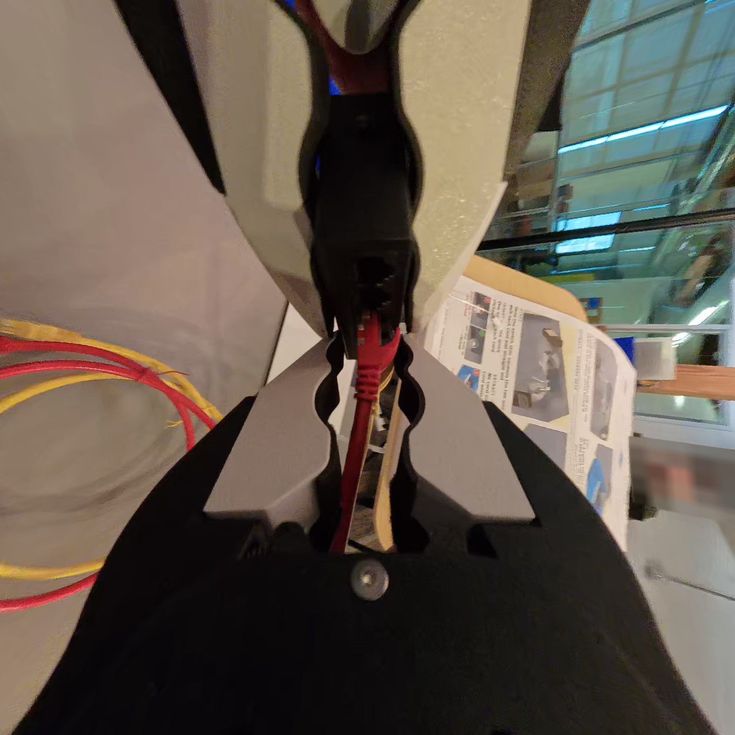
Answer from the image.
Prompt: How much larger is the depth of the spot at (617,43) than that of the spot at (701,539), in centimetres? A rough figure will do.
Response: 86 cm

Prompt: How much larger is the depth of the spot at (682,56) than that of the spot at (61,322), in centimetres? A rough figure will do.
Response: 372 cm

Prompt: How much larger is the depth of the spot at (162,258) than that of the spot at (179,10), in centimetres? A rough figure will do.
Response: 19 cm

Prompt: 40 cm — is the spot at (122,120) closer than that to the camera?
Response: Yep

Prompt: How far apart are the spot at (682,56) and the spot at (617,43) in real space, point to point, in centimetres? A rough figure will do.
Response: 84 cm

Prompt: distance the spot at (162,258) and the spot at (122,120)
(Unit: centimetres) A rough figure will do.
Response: 10 cm

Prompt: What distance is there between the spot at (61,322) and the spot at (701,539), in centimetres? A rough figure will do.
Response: 489 cm

